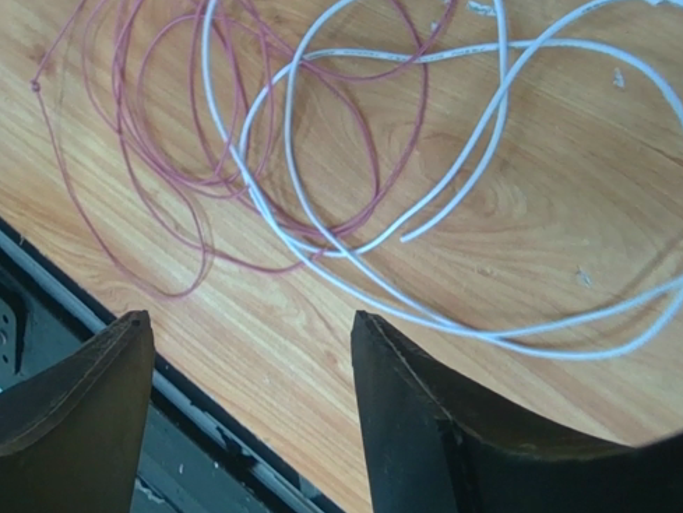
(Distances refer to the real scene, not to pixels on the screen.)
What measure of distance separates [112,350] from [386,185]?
0.366 ft

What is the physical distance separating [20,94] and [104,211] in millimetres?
73

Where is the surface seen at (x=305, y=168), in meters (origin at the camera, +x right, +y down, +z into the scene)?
(-0.013, -0.031, 0.212)

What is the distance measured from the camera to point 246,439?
0.308m

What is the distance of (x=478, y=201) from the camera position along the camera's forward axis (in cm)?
18.7

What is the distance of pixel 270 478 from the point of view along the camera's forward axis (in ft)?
1.021

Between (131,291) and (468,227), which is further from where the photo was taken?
(131,291)

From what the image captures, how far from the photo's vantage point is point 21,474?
6.3 centimetres

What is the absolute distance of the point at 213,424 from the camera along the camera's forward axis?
0.317 metres

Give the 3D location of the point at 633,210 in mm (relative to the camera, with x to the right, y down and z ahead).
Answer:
(74, -12, 168)

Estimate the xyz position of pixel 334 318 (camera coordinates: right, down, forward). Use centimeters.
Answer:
(-0.3, 2.4, 23.4)

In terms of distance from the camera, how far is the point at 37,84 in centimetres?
26.7

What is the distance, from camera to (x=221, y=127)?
22.2 cm

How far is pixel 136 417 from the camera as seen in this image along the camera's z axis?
0.122 metres

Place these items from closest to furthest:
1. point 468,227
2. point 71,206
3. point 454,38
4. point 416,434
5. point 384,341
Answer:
point 416,434, point 384,341, point 454,38, point 468,227, point 71,206

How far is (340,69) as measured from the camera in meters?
0.191

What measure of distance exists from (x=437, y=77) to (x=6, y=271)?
0.997 feet

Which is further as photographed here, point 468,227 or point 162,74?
point 162,74

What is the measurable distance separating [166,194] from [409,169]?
4.47 inches

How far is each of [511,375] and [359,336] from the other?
3.51 inches

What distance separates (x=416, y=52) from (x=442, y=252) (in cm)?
6.3

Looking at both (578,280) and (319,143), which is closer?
(578,280)

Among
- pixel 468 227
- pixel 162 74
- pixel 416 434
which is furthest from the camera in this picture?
pixel 162 74
